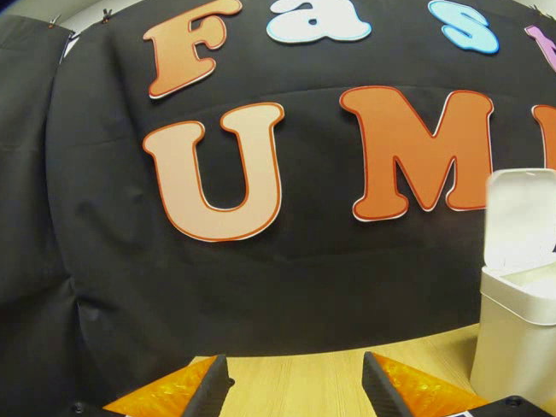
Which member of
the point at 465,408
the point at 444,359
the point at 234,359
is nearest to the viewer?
the point at 465,408

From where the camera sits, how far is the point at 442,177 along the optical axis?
0.37 meters

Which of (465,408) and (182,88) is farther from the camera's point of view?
(182,88)

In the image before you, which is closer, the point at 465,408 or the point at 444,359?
the point at 465,408

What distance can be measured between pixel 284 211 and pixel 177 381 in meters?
0.34

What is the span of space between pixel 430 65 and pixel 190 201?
1.580 ft

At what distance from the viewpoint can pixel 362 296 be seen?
1.392 feet

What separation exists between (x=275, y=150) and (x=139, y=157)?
246 mm

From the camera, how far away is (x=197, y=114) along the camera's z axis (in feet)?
1.34

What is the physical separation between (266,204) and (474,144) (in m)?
0.36

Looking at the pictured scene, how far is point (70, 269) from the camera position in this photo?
0.36 metres

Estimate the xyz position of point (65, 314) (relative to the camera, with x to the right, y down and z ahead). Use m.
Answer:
(-0.365, 0.185, 0.323)

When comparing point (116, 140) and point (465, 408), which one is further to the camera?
point (116, 140)

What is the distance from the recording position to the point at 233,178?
0.42m

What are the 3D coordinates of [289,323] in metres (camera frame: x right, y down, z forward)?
(0.020, 0.229, 0.443)

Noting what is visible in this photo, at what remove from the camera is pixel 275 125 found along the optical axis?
15.86 inches

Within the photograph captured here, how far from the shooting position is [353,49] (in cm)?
36.3

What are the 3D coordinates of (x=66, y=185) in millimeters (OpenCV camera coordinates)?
(-354, -58, 356)

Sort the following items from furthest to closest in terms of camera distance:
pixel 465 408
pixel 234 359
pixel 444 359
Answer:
pixel 234 359 > pixel 444 359 > pixel 465 408

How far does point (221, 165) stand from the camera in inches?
16.60

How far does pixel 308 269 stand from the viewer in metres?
0.43

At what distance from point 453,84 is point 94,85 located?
0.61 meters

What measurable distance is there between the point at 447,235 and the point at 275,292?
314 mm
